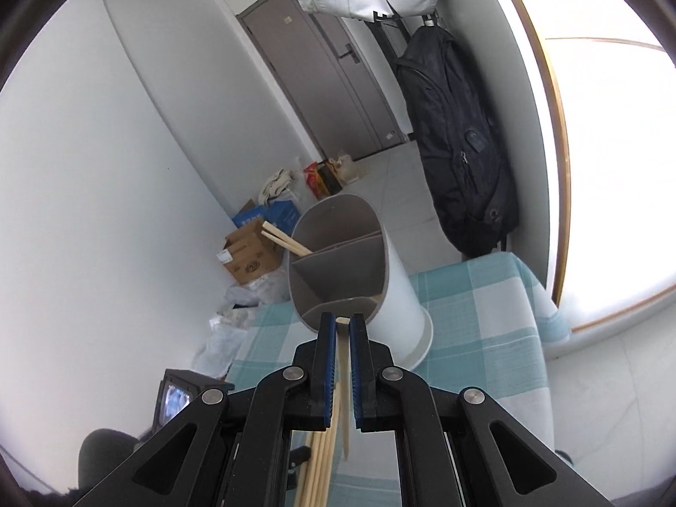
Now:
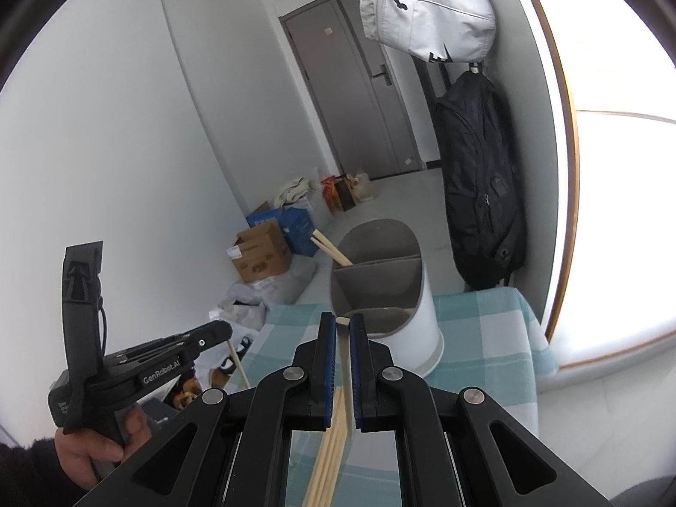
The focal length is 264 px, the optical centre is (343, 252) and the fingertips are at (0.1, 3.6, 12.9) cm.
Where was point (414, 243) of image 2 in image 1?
[373, 218]
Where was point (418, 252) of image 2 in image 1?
[378, 228]
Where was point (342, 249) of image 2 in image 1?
[299, 238]
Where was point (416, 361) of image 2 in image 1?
[404, 350]
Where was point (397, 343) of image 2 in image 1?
[377, 333]
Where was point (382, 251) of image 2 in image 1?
[341, 233]
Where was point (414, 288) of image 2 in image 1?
[378, 270]
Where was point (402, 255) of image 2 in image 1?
[361, 235]
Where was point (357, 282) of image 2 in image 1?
[319, 272]
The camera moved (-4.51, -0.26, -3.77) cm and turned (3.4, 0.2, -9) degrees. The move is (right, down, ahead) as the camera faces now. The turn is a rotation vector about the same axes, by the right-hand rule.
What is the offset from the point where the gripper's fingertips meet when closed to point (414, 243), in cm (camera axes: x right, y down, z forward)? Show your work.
Match in image 1: (373, 218)
Lens distortion: small
Without the rotation = (373, 218) rotated by (-3.4, -0.2, 9) degrees = (376, 239)
Disparity in x = 376 − 414 = -38 px
Pixels from centre = 376 − 343 = 33 px
Depth = (focal length × move right − pixels from centre × move ahead) / disparity = (264 × (-4.51) − 33 × (-3.77)) / (-38) = (-1190.64 − (-124.41)) / (-38) = -1066.23 / (-38) = 28.1 cm
Right of the camera = (x − centre x) × depth / focal length = (414 − 343) × 28.1 / 264 = 7.6 cm
Down from the camera = (y − centre y) × depth / focal length = (243 − 252) × 28.1 / 264 = -1.0 cm
Offset = (right, down, depth) − fingertips = (7.6, -1.0, 28.1) − (0.1, 3.6, 12.9) = (7.5, -4.6, 15.2) cm
Between the fingers? no
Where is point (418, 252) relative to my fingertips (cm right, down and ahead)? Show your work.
Match in image 1: (378, 228)
Lens distortion: small
Without the rotation = (378, 228) rotated by (-3.4, -0.2, 9) degrees = (379, 249)
Disparity in x = 379 − 418 = -39 px
Pixels from centre = 379 − 343 = 36 px
Depth = (focal length × move right − pixels from centre × move ahead) / disparity = (264 × (-4.51) − 36 × (-3.77)) / (-39) = (-1190.64 − (-135.72)) / (-39) = -1054.92 / (-39) = 27.0 cm
Right of the camera ≈ 7.8 cm
Down from the camera ≈ 0.0 cm
Offset = (right, down, depth) − fingertips = (7.8, 0.0, 27.0) − (0.1, 3.6, 12.9) = (7.7, -3.6, 14.1) cm
Between the fingers? no
